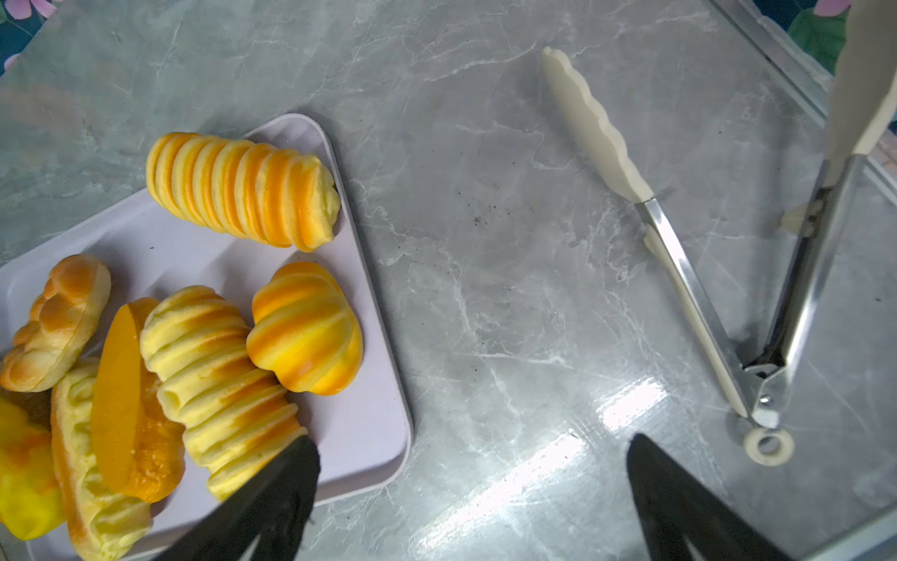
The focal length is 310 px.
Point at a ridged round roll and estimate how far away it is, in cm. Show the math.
Pixel: (303, 341)
Edge pixels: (261, 288), (354, 377)
Size in the image = sqrt((354 - 261)**2 + (377 - 288)**2) = 129 px
True size ~ 8.5 cm
Depth = focal length * true size / size in the image = 310 * 8.5 / 129 = 20.4 cm
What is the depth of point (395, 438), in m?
0.23
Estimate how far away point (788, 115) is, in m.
0.19
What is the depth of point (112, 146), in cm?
29.6
